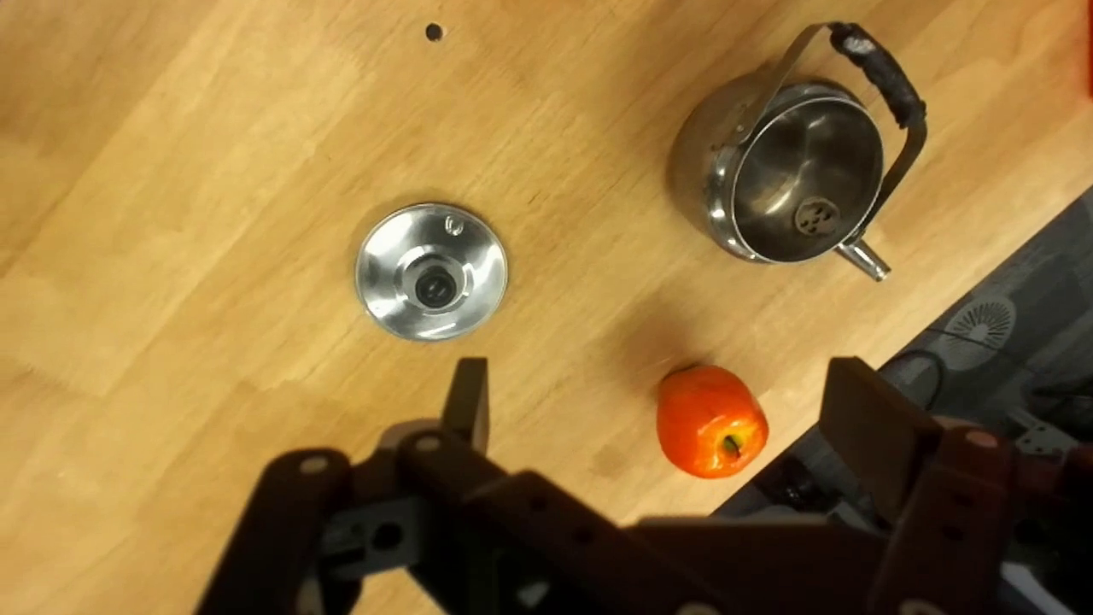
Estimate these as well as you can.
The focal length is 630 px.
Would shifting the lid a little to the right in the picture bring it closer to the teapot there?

Yes.

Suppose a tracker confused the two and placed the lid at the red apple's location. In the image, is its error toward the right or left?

Right.

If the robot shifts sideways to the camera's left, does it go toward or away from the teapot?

Away from.

